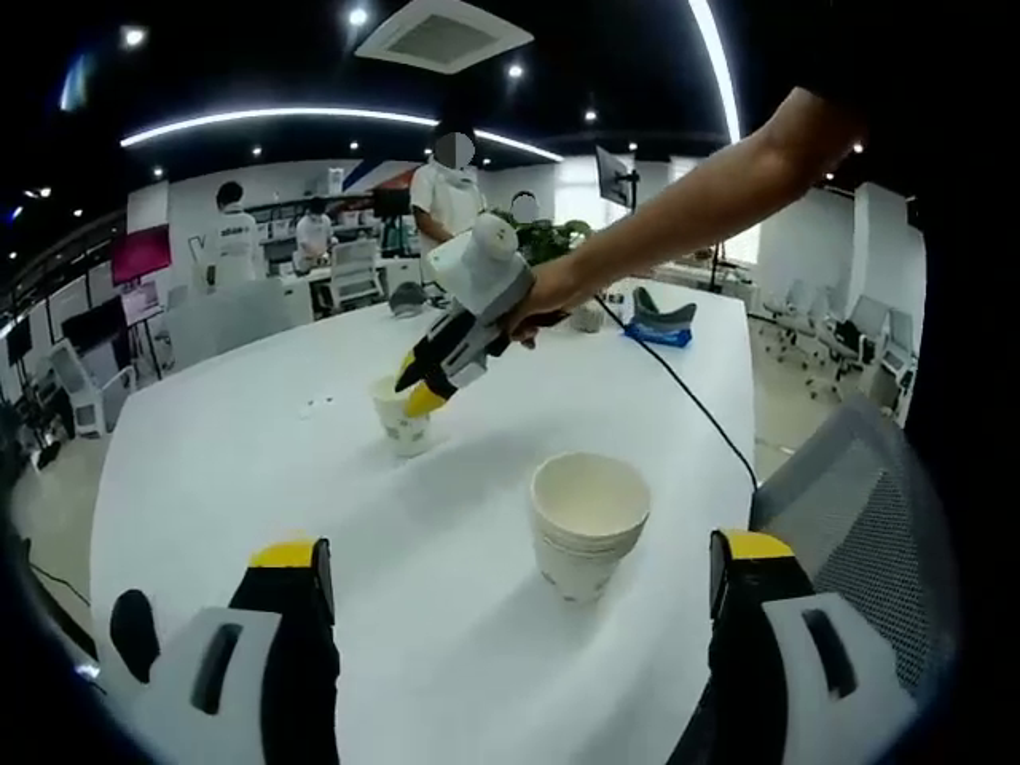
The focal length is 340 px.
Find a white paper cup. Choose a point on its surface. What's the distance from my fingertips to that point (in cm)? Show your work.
Where the fingertips would meet: pixel (511, 511), depth ≈ 12.4 cm
White paper cup: pixel (405, 431), depth ≈ 36.7 cm
Ahead = object depth − fingertip depth = 36.7 − 12.4 = 24.3 cm
Right of the fingertips ≈ -12.5 cm
Down from the fingertips ≈ 0.6 cm
Distance = √(ahead² + right² + down²) = √(24.3² + (-12.5)² + 0.6²) = 27.3 cm
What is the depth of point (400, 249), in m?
3.987
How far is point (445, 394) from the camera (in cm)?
31.5
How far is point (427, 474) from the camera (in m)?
0.360
